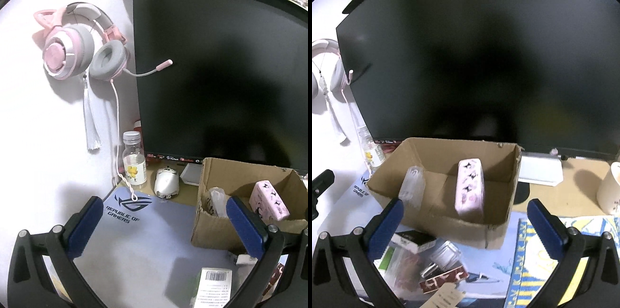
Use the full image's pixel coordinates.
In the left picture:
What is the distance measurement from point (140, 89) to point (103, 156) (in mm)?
208

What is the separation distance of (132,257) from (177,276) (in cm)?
8.5

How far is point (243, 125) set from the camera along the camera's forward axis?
0.769 feet

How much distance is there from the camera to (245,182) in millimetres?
282

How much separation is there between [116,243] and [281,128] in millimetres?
395

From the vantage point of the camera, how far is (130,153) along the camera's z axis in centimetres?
34.1

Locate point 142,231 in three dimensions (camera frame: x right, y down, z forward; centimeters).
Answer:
(-2.5, 15.4, 26.0)

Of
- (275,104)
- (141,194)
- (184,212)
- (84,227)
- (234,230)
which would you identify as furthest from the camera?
(141,194)

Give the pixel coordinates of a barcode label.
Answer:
(214, 286)

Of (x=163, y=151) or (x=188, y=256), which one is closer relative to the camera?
(x=188, y=256)

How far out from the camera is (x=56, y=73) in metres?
0.169

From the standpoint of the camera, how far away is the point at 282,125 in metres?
0.199

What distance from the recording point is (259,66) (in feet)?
0.540

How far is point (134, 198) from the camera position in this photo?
34.6cm

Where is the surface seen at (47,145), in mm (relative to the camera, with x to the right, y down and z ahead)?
(-197, -17, 218)

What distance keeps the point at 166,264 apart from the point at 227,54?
14.43 inches

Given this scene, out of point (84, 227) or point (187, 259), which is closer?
point (84, 227)

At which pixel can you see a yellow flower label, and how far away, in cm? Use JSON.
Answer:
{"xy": [135, 166], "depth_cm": 34.3}

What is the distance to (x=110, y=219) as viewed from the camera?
287mm
